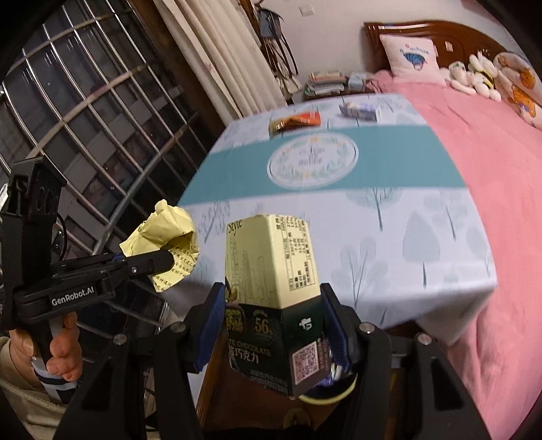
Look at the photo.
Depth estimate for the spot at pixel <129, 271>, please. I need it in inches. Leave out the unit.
5.1
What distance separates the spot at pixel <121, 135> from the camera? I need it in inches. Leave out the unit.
21.4
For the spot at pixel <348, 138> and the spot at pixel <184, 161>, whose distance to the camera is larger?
spot at pixel <184, 161>
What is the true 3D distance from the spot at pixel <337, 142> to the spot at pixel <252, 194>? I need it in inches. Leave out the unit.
8.9
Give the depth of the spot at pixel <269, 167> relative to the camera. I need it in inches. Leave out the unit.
17.8
